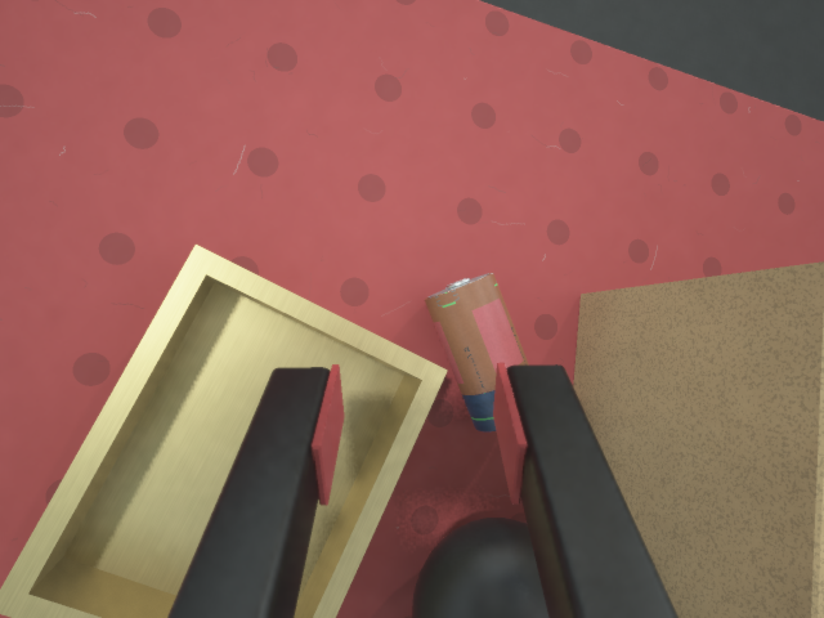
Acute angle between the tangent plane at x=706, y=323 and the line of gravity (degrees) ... 0°
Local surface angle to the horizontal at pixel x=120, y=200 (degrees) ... 0°
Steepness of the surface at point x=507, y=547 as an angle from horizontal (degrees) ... 64°
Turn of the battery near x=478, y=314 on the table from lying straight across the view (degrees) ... 68°
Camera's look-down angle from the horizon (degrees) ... 74°
